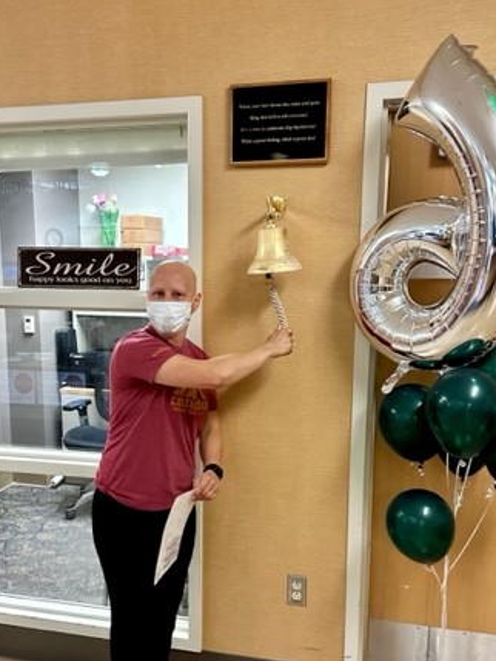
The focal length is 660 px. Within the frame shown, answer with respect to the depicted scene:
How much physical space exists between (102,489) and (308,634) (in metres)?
0.95

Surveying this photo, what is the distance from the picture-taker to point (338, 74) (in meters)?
2.22

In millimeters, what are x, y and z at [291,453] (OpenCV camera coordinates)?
(156, 440, 2323)

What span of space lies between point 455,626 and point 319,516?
67cm

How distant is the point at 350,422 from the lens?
2270 mm

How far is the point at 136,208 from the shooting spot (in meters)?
2.53

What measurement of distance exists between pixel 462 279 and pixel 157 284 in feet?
2.92

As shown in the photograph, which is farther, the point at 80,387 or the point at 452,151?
the point at 80,387

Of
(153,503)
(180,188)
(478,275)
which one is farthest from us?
(180,188)

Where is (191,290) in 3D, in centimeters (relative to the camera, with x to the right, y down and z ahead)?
(-18, -12, 210)

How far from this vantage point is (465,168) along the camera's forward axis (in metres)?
1.73

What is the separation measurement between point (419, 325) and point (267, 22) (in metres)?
1.14

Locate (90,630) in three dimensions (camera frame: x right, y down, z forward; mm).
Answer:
(-636, 1210, 2528)

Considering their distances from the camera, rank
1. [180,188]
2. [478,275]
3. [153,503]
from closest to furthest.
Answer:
1. [478,275]
2. [153,503]
3. [180,188]

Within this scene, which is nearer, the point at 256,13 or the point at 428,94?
the point at 428,94

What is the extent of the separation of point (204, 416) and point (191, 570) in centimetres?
62

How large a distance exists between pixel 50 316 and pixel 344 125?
1.34m

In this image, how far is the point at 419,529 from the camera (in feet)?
6.33

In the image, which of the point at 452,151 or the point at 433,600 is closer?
the point at 452,151

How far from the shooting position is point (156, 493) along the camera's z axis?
2056mm

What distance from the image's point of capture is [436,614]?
7.87ft

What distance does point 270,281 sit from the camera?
2.24m

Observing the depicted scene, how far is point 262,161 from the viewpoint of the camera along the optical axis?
2.28 meters
